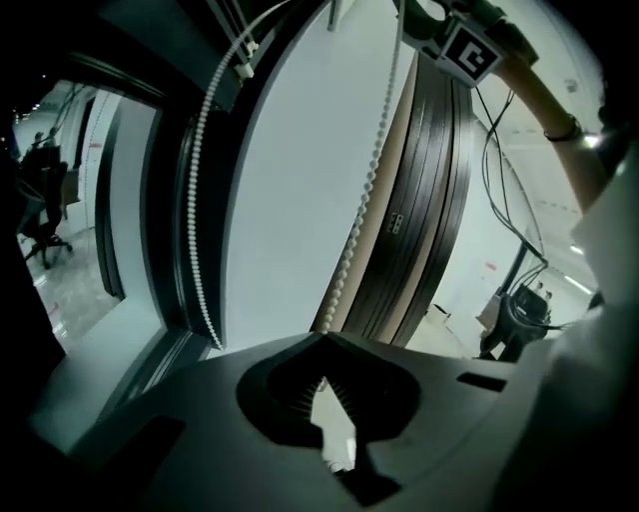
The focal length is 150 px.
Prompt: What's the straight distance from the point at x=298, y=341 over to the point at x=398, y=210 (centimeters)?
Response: 40.0 centimeters

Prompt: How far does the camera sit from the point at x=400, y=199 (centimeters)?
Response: 35.5 centimeters

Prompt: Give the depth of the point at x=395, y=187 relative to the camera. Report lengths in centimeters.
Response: 33.6 centimeters

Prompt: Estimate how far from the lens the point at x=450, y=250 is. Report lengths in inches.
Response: 19.7 inches

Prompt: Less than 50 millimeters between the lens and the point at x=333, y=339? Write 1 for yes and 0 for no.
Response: 0

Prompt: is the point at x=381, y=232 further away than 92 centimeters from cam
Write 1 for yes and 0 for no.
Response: 0

